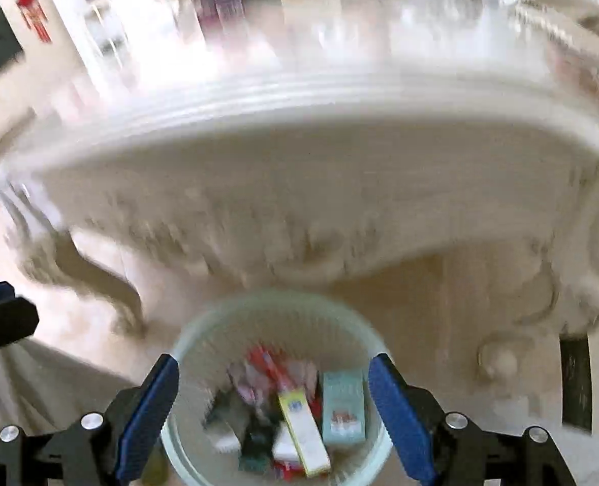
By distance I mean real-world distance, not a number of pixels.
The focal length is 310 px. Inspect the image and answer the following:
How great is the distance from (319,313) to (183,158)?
0.227m

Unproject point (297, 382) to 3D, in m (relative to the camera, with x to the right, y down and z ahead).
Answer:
(-0.001, 0.172, 0.360)

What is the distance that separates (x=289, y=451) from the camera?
0.988 ft

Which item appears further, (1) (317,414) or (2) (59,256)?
(2) (59,256)

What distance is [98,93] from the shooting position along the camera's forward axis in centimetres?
20.2

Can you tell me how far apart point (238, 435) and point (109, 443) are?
34.3 cm

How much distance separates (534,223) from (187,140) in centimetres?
26.6

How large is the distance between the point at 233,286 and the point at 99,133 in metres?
0.505

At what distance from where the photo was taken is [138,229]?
0.924 ft

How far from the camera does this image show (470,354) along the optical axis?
0.466 m

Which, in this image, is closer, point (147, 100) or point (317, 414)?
point (147, 100)

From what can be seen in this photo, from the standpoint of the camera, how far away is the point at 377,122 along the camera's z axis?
13.5 centimetres

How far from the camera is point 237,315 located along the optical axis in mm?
348

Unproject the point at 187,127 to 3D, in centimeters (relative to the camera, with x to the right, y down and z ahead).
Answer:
(-5.5, -6.0, 14.3)

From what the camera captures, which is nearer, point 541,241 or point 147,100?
point 147,100

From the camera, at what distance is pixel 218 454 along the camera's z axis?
30.5 cm

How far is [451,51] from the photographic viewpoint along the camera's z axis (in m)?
0.139

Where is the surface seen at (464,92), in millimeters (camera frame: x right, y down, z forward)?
(79, -74, 122)

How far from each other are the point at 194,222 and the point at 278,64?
0.153 metres

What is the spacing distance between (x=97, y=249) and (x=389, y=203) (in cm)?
87.7

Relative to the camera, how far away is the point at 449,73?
123 mm

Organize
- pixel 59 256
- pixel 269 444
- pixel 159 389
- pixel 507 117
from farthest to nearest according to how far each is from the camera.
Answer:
pixel 59 256 → pixel 269 444 → pixel 507 117 → pixel 159 389

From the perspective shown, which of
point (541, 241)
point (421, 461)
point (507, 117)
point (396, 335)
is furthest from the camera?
point (396, 335)
